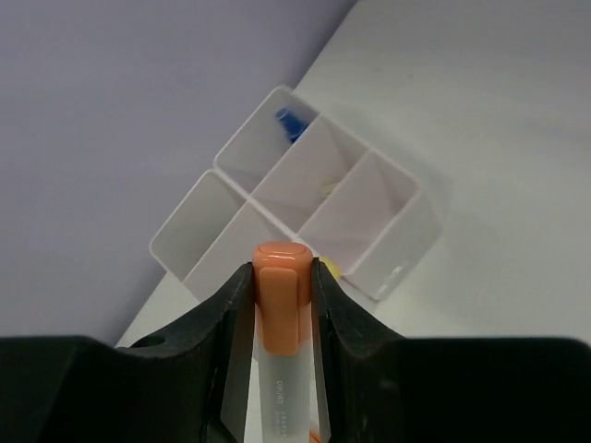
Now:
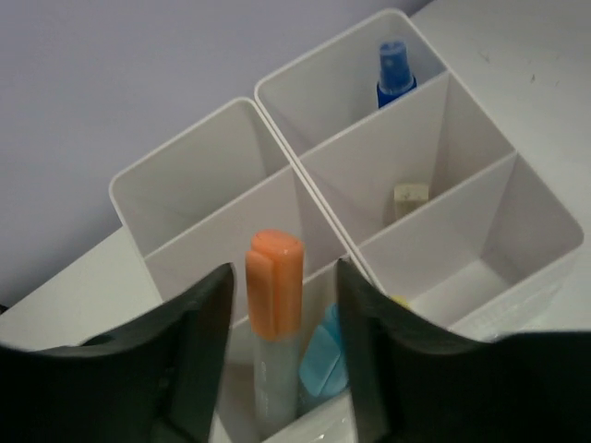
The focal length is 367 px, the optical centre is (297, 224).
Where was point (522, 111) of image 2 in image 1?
[408, 101]
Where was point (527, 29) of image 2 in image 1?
[403, 35]
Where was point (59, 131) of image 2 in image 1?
[102, 223]
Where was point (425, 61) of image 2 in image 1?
[306, 111]
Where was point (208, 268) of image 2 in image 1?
[221, 276]
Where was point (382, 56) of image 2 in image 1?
[279, 120]
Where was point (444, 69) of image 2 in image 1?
[318, 113]
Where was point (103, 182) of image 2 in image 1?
[142, 248]
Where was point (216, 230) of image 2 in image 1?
[218, 252]
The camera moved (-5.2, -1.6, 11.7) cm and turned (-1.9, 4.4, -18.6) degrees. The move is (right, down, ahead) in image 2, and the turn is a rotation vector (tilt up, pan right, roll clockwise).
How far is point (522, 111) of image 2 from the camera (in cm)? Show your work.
Match in image 1: (408, 101)
Lens distortion: small
Without the rotation = (408, 101) rotated by (1.9, -4.4, 18.6) degrees = (414, 128)
Disparity in x = 414 − 522 = -108 px
Pixels from centre = 414 − 297 = 117 px
Depth = (focal length × move right − pixels from centre × move ahead) / disparity = (367 × (-5.2) − 117 × 11.7) / (-108) = (-1908.4 − 1368.9) / (-108) = -3277.3 / (-108) = 30.3 cm
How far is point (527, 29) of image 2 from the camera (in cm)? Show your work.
Match in image 1: (403, 35)
Lens distortion: small
Without the rotation = (403, 35) rotated by (1.9, -4.4, 18.6) degrees = (431, 64)
Disparity in x = 431 − 527 = -96 px
Pixels from centre = 431 − 297 = 134 px
Depth = (focal length × move right − pixels from centre × move ahead) / disparity = (367 × (-5.2) − 134 × 11.7) / (-96) = (-1908.4 − 1567.8) / (-96) = -3476.2 / (-96) = 36.2 cm
